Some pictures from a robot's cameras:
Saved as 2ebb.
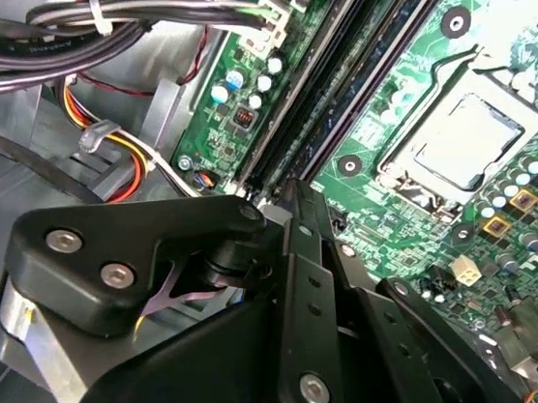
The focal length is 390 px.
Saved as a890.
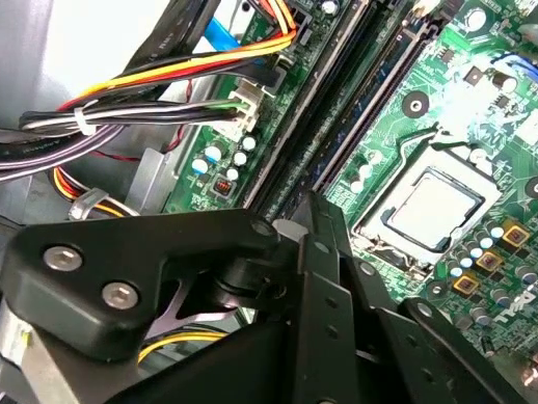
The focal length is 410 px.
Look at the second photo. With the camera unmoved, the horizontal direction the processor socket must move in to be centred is left.
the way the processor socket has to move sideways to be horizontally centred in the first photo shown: left.
